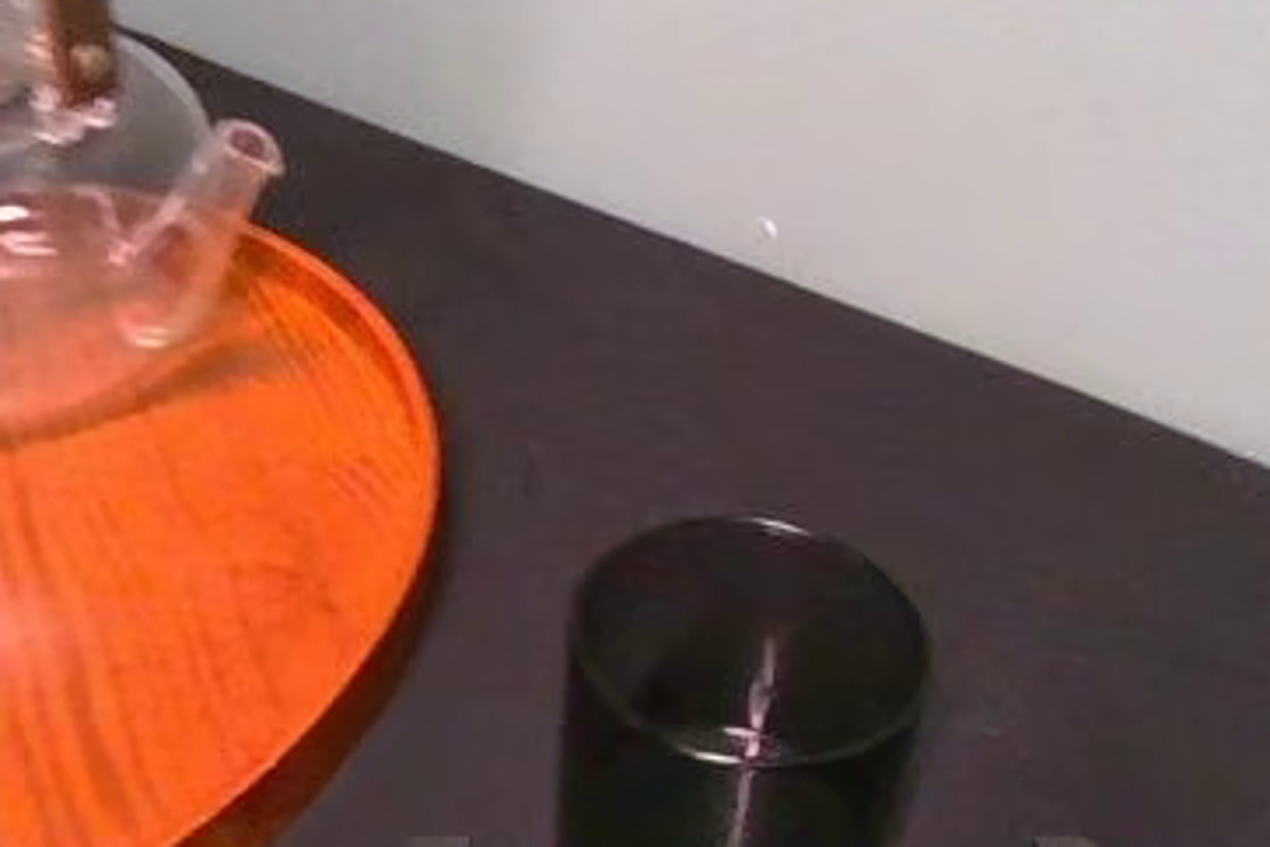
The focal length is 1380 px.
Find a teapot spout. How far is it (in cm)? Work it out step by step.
Position in the image: (180, 253)
Edge pixels: (152, 211), (233, 253)
Size in pixels = sqrt((233 - 152)^2 + (253 - 211)^2) = 91 px
Real size: about 2.2 cm
Distance = focal length * real size / size in pixels = 1380 * 2.2 / 91 = 33.4 cm
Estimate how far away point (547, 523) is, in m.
0.360
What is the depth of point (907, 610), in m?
0.259
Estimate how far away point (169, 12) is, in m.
0.618
